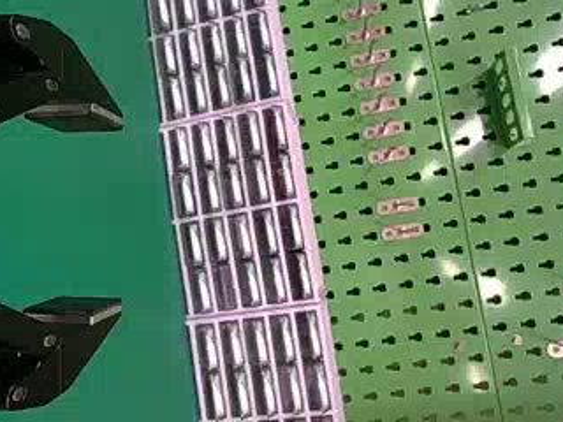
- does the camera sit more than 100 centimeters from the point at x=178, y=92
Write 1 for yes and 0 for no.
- 0
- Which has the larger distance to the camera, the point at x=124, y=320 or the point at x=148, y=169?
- The point at x=148, y=169 is the more distant one.
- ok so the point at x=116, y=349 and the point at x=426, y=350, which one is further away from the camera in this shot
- The point at x=426, y=350, I'd say.
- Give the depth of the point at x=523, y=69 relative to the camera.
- I'd estimate 69.9 centimeters.
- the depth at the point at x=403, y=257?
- Looks like 72.5 centimeters.
